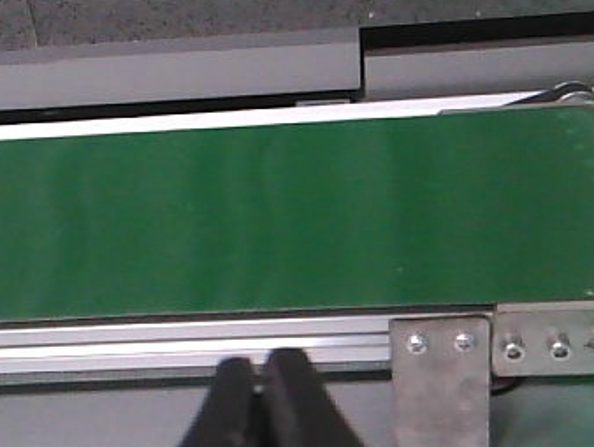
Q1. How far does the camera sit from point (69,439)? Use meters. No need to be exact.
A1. Roughly 0.37 meters.

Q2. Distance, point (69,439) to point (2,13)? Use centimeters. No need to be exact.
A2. Roughly 32 centimeters.

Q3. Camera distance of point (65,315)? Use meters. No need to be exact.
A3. Roughly 0.31 meters.

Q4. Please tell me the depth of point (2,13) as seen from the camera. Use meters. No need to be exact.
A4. Roughly 0.57 meters.

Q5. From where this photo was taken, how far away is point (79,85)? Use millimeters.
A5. Roughly 606 millimeters.

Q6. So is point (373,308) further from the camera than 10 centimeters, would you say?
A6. Yes.

